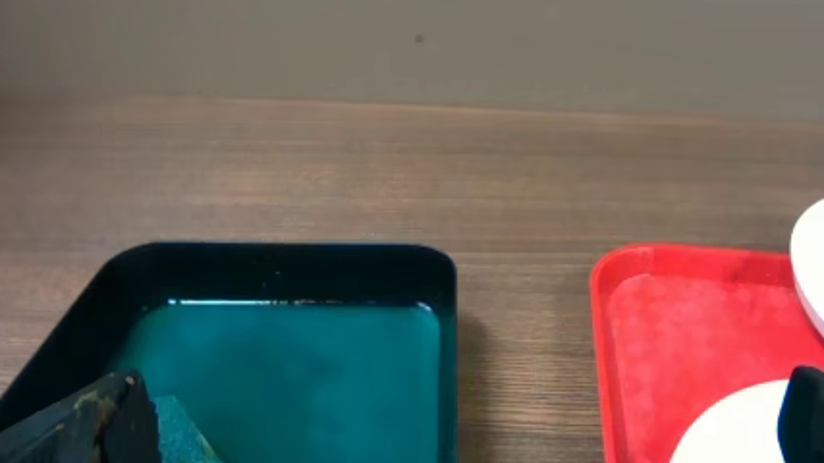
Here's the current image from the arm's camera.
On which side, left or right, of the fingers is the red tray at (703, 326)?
right

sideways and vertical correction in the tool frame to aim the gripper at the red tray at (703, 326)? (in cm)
right by 13.1 / down by 15.5

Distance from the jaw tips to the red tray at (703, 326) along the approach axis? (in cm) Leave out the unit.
20.8

